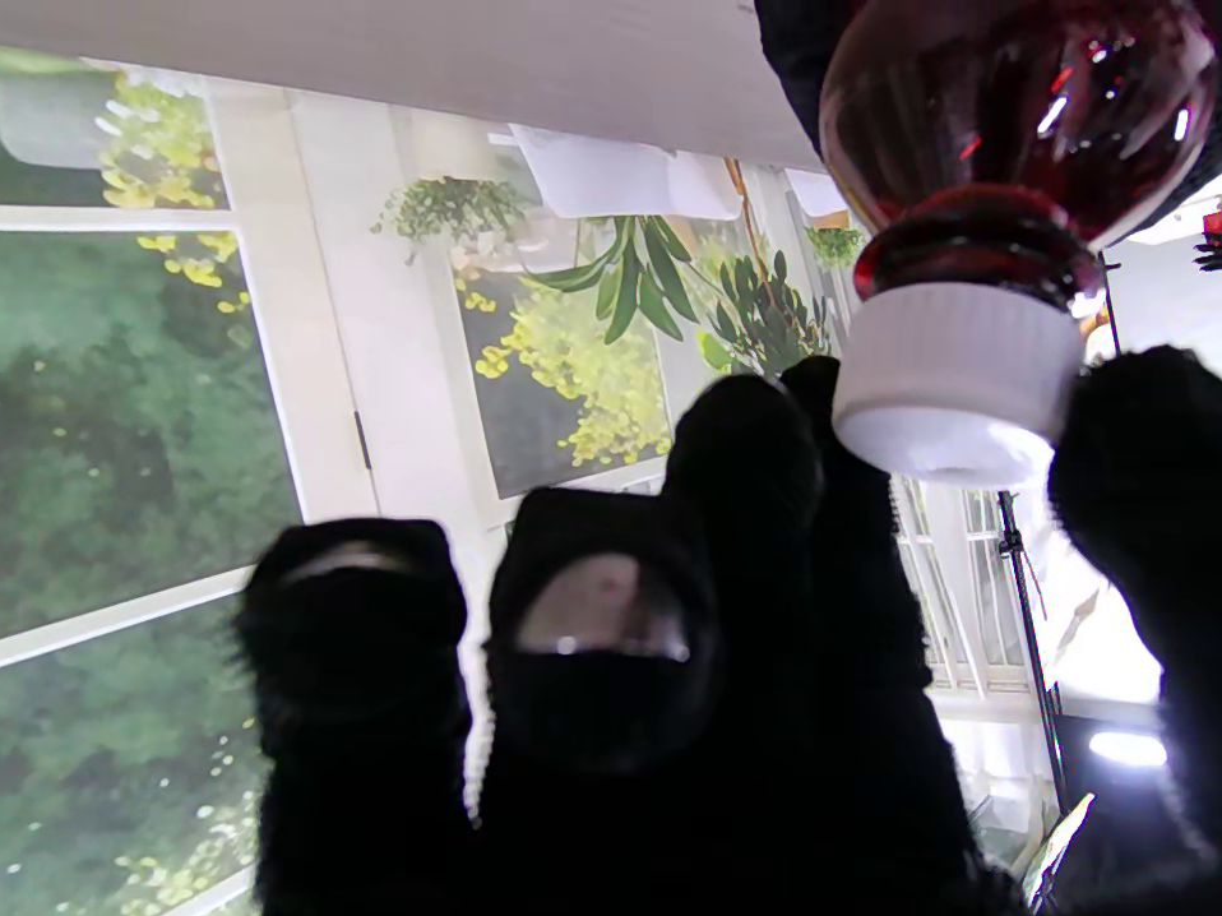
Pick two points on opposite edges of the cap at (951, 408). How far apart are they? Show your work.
Actual size ≈ 2.6 cm
Edges: (937, 480), (977, 284)
Size in pixels = sqrt((977 - 937)^2 + (480 - 284)^2) = 200 px
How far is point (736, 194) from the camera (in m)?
0.819
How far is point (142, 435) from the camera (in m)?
0.375
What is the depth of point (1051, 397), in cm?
7.9
